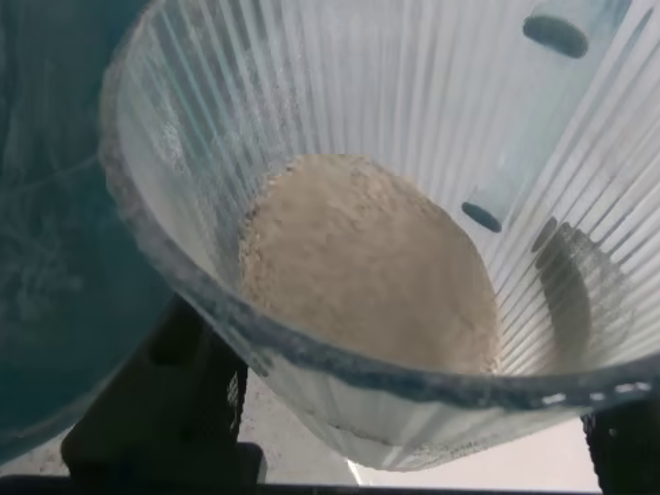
The depth of the point at 39,186 is 13.9cm.
The range from the camera to the point at 37,198 is 13.8cm.
Comparing the point at 651,446 with the point at 68,244, the nearer to the camera is the point at 651,446.
Looking through the camera, the point at 91,206 is about 13.7cm away.
Looking through the camera, the point at 51,340 is about 12.1cm away.
